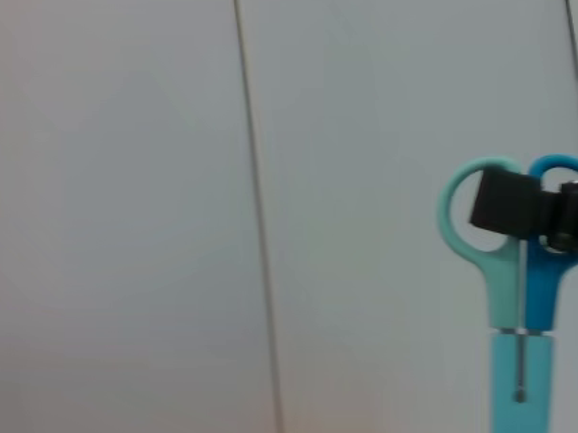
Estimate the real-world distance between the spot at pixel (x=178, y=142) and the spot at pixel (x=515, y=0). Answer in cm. roughly 40.0 cm
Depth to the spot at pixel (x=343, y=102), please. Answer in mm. roughly 598 mm
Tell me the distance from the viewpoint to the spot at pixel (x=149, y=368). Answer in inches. roughly 18.6 in
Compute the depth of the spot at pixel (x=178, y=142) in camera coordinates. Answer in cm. roughly 50.5 cm
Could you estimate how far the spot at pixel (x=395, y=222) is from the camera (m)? roughly 0.615 m
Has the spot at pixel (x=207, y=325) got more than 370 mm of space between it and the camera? yes
